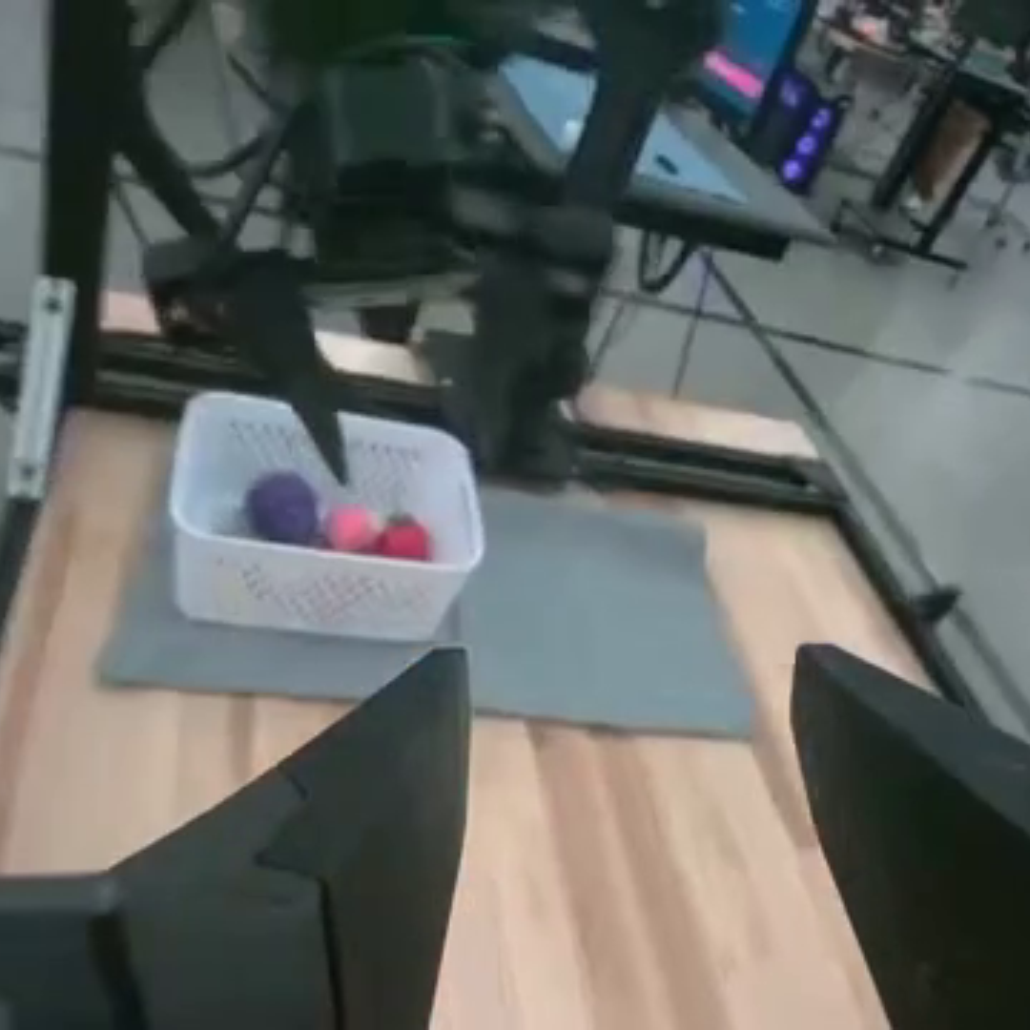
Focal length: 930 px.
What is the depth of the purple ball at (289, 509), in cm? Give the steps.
Actual size ≈ 4.8 cm
Edges: (247, 509), (319, 509)
Size in the image = 319 - 247 = 72 px
Distance from the camera = focal length · actual size / size in the image = 930 · 4.8 / 72 = 62.0 cm
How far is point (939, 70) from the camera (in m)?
4.62
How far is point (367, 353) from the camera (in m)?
0.90
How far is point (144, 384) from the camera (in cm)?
72.7
